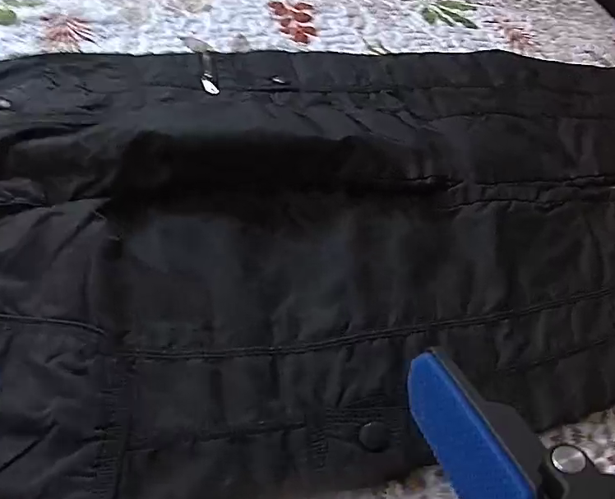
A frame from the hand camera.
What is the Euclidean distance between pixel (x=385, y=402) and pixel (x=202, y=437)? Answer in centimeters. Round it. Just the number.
11
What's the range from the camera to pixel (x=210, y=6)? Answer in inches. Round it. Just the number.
21
